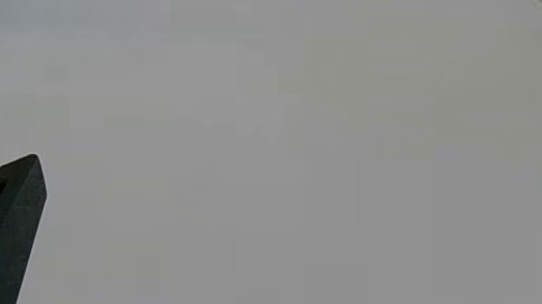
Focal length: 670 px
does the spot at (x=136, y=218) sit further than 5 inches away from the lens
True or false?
true
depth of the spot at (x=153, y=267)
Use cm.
24.6 centimeters
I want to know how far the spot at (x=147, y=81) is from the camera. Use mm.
338 millimeters
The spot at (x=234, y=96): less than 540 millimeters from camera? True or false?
true
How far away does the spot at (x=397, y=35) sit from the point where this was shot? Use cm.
39.7 centimeters
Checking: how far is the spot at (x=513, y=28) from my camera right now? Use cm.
42.2 centimeters
